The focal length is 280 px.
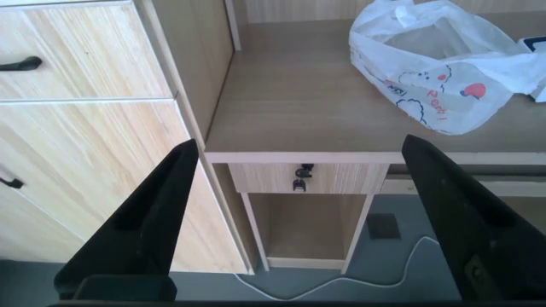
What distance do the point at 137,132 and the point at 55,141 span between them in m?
0.154

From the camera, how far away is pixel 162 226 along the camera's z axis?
0.095 m

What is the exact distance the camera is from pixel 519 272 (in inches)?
2.70

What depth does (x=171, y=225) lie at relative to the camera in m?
0.102

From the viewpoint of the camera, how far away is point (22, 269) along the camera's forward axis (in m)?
0.991

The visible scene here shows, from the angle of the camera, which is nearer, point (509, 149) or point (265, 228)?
point (509, 149)

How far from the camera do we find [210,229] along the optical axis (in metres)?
0.672

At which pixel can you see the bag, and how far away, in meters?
[444, 64], 0.385 meters

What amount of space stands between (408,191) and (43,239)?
96.0 cm

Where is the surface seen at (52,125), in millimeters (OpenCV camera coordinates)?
(-348, -57, 427)

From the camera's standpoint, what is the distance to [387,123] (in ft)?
1.550

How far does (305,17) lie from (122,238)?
2.410 ft

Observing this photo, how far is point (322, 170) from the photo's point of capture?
0.487m

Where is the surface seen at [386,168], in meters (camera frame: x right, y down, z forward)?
(0.191, 0.012, 0.478)

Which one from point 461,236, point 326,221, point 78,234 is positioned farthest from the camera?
point 326,221

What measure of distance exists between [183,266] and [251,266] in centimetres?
21.5

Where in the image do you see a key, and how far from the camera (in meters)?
(300, 174), 0.481 meters

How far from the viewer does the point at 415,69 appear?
41.1cm

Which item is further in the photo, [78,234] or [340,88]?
[78,234]
